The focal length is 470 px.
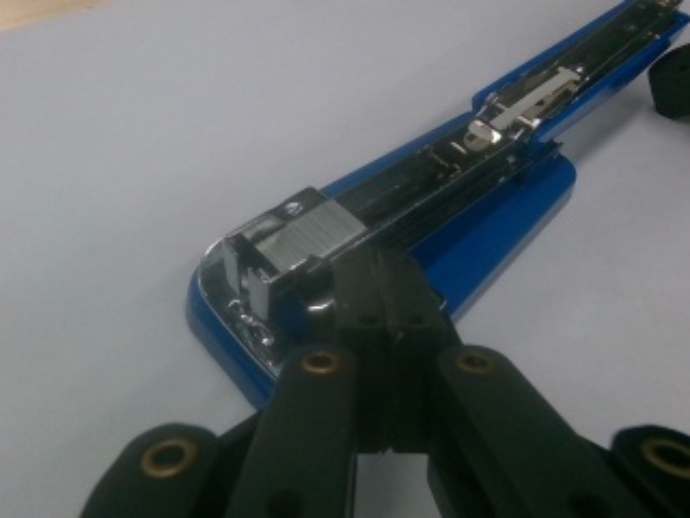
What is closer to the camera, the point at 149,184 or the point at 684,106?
the point at 149,184

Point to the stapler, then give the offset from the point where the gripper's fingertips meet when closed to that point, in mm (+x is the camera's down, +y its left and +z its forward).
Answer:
(503, 206), offset (-24, -44, 34)

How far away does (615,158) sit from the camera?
18.7cm

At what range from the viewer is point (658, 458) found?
0.06 metres

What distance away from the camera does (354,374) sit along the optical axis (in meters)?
0.07

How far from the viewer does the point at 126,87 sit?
0.18 m

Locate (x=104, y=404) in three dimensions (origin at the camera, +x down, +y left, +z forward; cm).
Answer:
(3.5, 5.8, 11.0)

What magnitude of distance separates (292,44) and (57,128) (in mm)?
108

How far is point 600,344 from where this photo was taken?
135 millimetres

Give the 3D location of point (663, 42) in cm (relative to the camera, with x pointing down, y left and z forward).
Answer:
(-8.2, -12.0, 18.1)

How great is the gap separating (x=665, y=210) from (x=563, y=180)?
44 millimetres

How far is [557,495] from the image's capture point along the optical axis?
0.157 ft

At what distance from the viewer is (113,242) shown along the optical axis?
13.9 centimetres

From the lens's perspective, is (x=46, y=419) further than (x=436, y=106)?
No

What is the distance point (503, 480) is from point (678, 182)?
0.18m

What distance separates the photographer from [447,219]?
0.415 feet

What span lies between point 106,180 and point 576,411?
0.16 m

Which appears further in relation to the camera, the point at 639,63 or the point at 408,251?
the point at 639,63
